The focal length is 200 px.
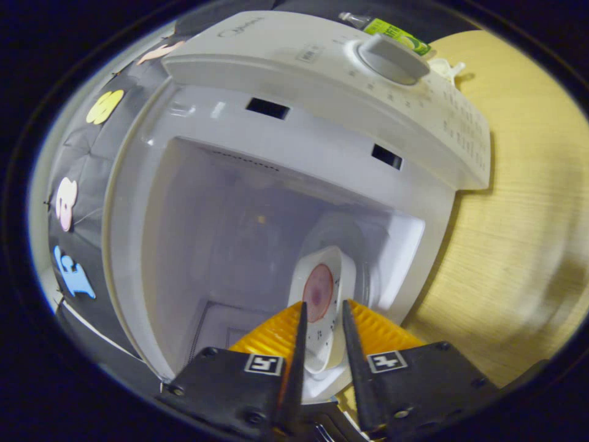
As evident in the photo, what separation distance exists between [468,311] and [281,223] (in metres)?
0.31

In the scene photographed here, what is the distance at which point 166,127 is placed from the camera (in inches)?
3.07

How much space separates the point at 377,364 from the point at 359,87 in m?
0.13

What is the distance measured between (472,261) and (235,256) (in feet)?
1.12

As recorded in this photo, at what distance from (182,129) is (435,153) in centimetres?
14.4

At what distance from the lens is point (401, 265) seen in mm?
133

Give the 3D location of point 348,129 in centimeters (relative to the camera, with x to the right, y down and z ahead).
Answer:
(2.9, -5.9, 9.7)

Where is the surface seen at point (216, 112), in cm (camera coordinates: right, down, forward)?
(-4.3, -6.4, 8.3)

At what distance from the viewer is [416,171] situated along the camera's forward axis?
0.361 feet

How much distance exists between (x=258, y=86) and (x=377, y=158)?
8.2cm

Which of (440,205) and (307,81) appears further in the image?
(440,205)

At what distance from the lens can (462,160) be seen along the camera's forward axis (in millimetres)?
80

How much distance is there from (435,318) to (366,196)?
13.1cm

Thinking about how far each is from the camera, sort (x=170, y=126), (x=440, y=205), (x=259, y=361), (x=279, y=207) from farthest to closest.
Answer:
(x=279, y=207) → (x=440, y=205) → (x=170, y=126) → (x=259, y=361)

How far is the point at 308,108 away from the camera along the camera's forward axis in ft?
0.29

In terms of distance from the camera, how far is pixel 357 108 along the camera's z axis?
0.256 ft

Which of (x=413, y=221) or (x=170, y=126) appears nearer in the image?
(x=170, y=126)

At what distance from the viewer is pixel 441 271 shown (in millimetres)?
129

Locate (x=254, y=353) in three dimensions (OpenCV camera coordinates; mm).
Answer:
(-19, 65, 65)

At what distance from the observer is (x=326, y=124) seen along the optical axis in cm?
9.5

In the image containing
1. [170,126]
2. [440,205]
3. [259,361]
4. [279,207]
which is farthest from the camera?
[279,207]

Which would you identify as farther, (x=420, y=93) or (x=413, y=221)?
(x=413, y=221)

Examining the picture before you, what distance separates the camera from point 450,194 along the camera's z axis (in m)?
0.12
